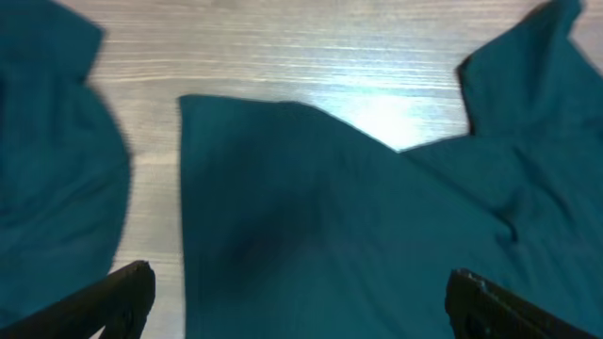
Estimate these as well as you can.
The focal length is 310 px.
Query: Would the fabric at (334, 224) remain out ahead of the end effector after it moves 15 inches forward?
a: Yes
b: No
Result: b
Query: Is the fabric at (334, 224) right of the gripper or left of it?
a: left
b: right
Result: b
